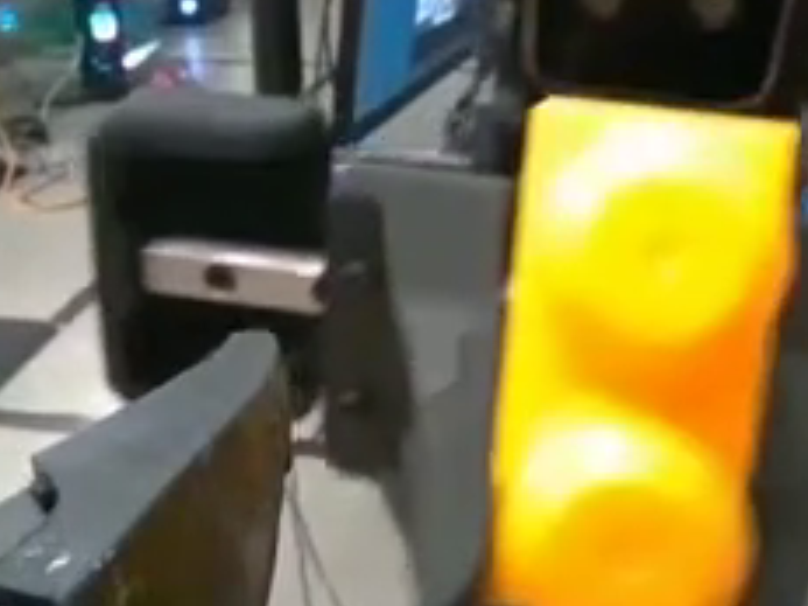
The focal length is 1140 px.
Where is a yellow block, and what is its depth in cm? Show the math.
Position in the image: (652, 281)
Opposite edges: (503, 373), (764, 400)
Size in the image = √((764 − 503)² + (400 − 373)²) = 262 px
Physical size ≈ 3.0 cm
Depth = focal length × physical size ÷ size in the image = 1140 × 3.0 ÷ 262 = 13.1 cm
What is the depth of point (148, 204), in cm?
20.3
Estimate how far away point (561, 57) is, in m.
0.201
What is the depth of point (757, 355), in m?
0.127
